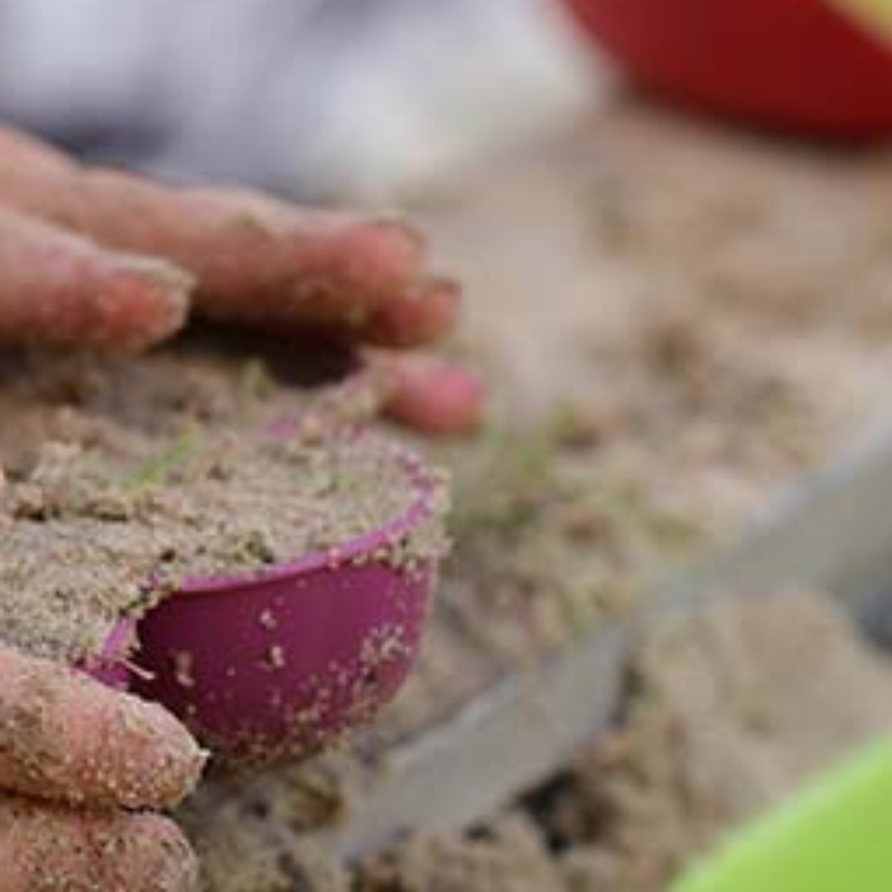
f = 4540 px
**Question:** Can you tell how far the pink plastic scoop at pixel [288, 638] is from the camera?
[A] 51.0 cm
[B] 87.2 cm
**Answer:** [A] 51.0 cm

